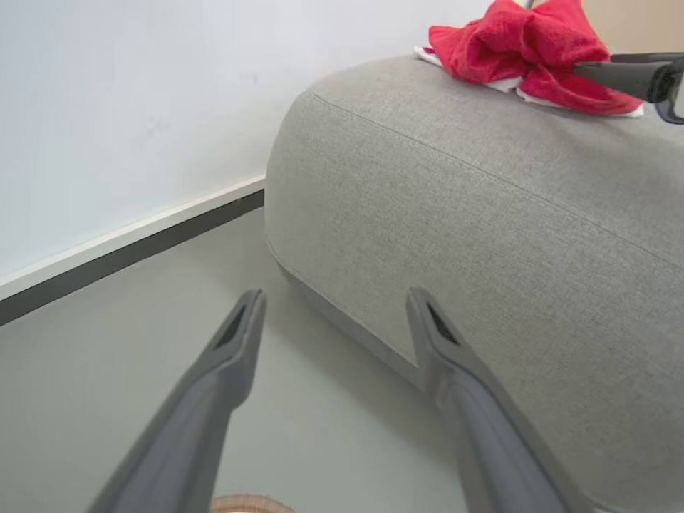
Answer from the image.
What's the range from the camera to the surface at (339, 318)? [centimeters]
44.7 centimeters
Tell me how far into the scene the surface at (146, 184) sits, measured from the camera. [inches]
20.8 inches
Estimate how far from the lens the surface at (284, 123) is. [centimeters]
39.7 centimeters
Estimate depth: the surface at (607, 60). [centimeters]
29.5 centimeters
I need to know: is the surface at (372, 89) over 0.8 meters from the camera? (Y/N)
N
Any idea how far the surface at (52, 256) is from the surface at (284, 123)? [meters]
0.382 meters
